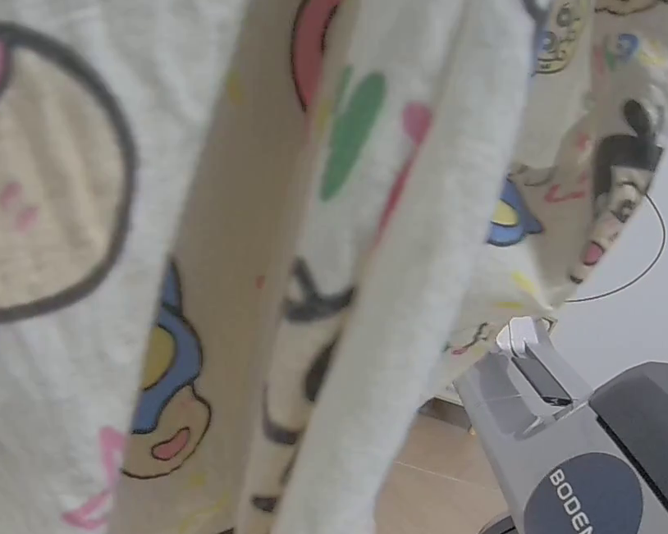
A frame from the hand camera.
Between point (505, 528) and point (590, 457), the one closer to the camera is point (590, 457).
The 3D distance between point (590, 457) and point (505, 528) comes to 13 cm.
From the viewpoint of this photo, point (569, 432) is 25 cm away.
